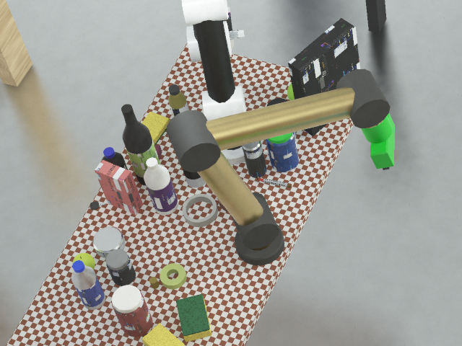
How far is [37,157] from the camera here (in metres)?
4.687

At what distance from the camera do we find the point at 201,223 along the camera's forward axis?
11.431 ft

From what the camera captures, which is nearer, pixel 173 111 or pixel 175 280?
pixel 175 280

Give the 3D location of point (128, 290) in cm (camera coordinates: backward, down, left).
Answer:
(-325.0, 29.7, 25.8)

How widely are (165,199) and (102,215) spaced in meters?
0.206

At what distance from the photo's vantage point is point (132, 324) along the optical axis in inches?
128.62

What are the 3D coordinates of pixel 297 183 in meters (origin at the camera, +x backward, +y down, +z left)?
(-3.534, 0.029, -0.182)

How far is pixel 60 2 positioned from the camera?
514.4cm

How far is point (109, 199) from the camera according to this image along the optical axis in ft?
11.700

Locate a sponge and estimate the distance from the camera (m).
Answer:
[193, 318], 3.288 m

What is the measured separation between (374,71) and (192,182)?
1342 mm

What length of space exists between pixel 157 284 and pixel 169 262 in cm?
8.1

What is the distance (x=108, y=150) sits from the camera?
3515mm

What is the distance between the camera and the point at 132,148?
11.383 ft

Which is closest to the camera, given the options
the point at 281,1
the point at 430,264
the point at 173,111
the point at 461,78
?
the point at 173,111

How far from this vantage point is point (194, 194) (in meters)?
3.566

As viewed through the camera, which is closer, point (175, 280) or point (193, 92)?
point (175, 280)

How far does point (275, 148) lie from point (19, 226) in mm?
1378
